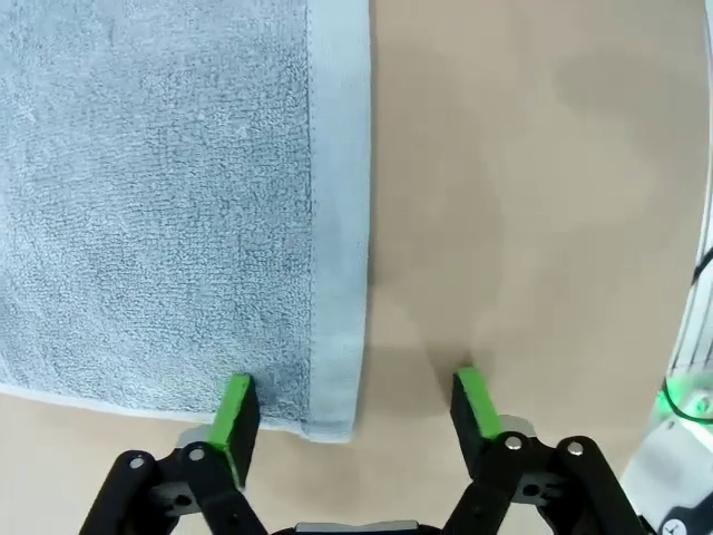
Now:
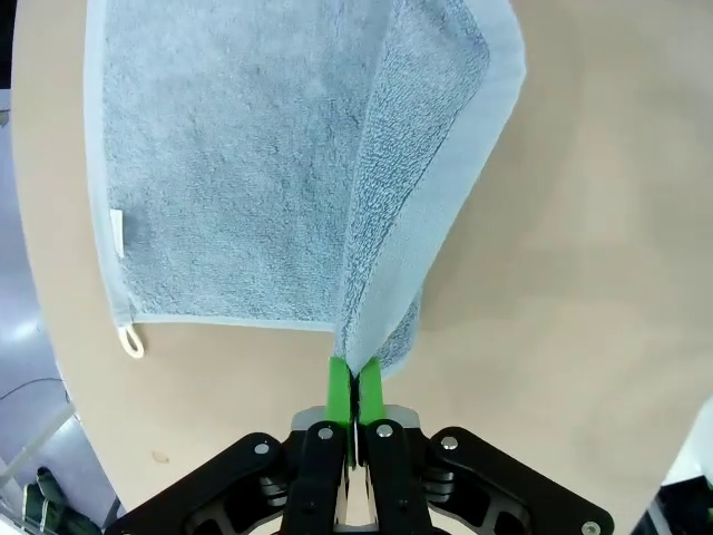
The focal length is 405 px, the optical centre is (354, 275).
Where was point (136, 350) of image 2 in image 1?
out of view
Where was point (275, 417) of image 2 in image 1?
[36, 484]
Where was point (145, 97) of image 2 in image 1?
out of view
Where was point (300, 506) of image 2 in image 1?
on the gripper
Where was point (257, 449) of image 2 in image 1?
on the gripper
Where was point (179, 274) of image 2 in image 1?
out of view
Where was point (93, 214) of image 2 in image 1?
out of view
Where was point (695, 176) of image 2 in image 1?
[564, 132]
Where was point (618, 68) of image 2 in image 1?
out of view
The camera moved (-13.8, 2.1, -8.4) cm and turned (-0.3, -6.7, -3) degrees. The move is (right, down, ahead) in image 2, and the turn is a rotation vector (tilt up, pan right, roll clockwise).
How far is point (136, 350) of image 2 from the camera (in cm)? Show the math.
In image 1: out of view, so can't triangulate
Estimated depth ≈ 29.0 cm
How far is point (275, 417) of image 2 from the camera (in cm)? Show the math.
In image 1: (36, 484)
Lens distortion: too large to triangulate
Estimated depth ≈ 29.1 cm
